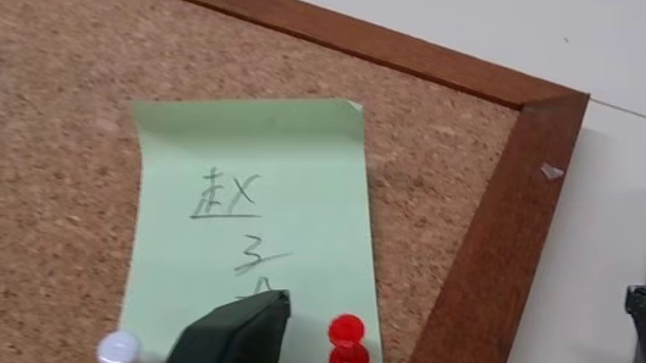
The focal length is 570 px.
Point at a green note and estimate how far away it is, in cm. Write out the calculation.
Position in the image: (254, 190)
Edge pixels: (133, 253), (371, 249)
Span in the image = √((371 − 133)² + (253 − 249)²) = 238 px
True span ≈ 5.0 cm
Depth = focal length × true span / span in the image = 570 × 5.0 / 238 = 12.0 cm
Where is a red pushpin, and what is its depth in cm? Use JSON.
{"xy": [349, 357], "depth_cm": 10.6}
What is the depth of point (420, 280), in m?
0.123
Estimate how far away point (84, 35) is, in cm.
16.4
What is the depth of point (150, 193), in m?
0.128
